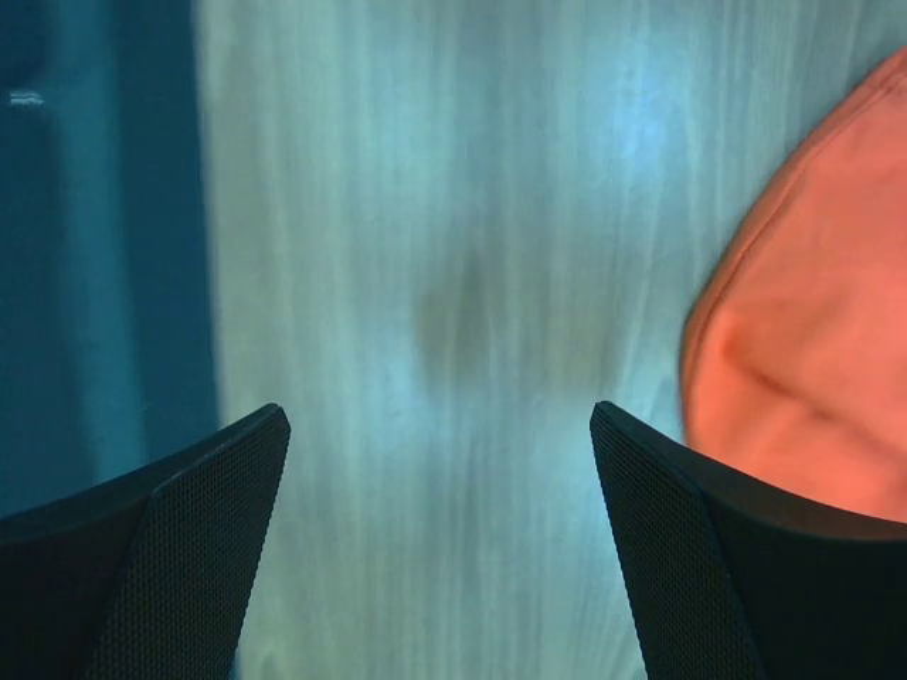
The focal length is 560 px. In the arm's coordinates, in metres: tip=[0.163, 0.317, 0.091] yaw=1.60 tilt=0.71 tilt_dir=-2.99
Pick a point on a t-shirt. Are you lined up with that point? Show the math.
T-shirt: pixel (808, 369)
Going straight down, the gripper lands at: (464, 362)
Gap right in the picture ≈ 0.126 m
Gap up in the picture ≈ -0.001 m
Picture right, in the arm's axes = (cos(yaw), sin(yaw)) = (cos(1.60), sin(1.60)) = (-0.029, 1.000)
Picture up, in the arm's axes = (-sin(yaw), cos(yaw)) = (-1.000, -0.029)
Move = gap right · picture right + gap up · picture up = 0.126 · (-0.029, 1.000) + (-0.001) · (-1.000, -0.029) = (-0.003, 0.126) m
Goal = tip + move = (0.163, 0.317) + (-0.003, 0.126) = (0.160, 0.443) m
Distance to move = √((-0.003)² + 0.126²) = 0.126 m
Lined up (within 0.02 m)? 0.126 ≥ 0.02, so no
